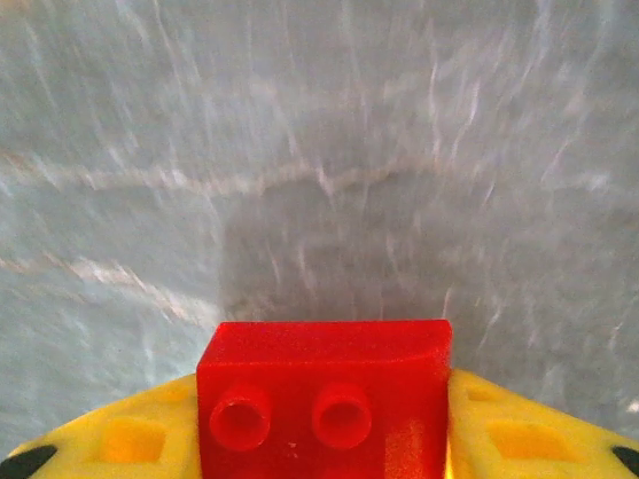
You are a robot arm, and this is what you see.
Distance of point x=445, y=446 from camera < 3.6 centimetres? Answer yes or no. No.
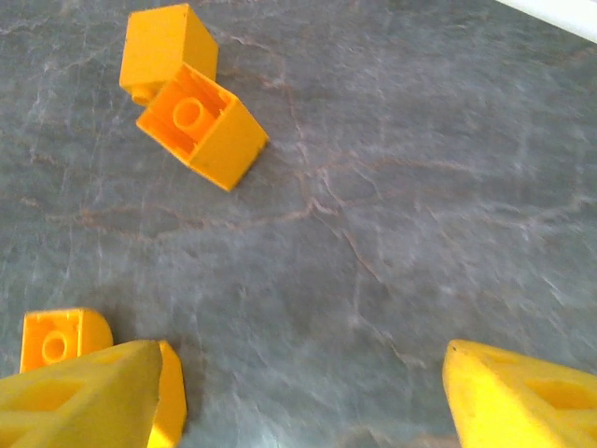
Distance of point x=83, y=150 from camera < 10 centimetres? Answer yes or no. No.
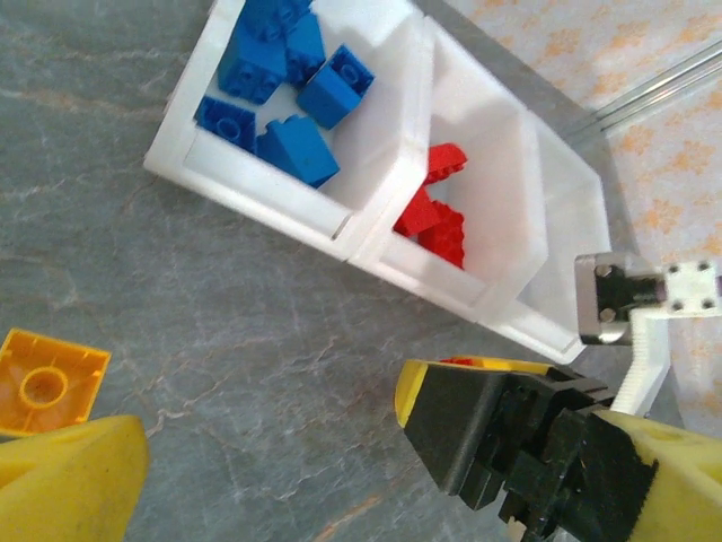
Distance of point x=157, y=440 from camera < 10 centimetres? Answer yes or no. No.
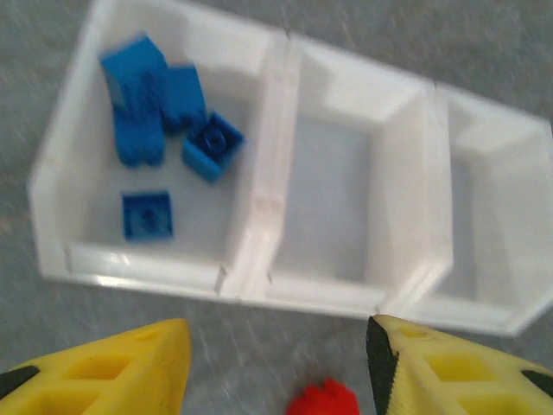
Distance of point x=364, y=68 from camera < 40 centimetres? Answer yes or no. Yes.
